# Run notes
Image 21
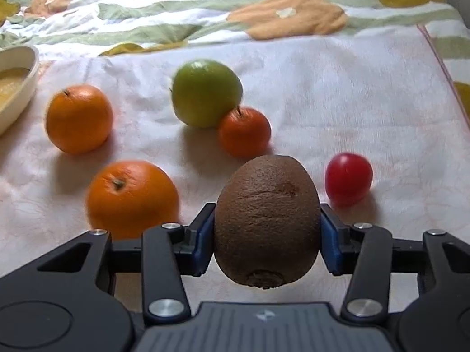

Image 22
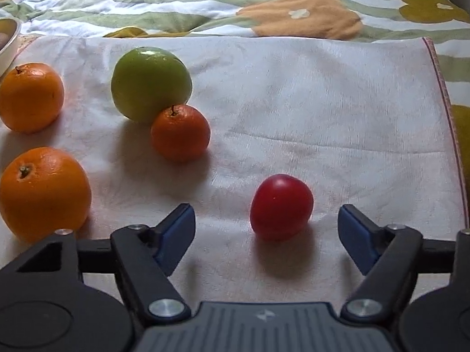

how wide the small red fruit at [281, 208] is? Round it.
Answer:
Approximately 3 cm.
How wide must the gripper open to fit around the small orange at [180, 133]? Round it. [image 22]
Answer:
That'd be about 4 cm.
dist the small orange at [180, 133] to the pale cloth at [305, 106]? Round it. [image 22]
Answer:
That's roughly 9 cm.
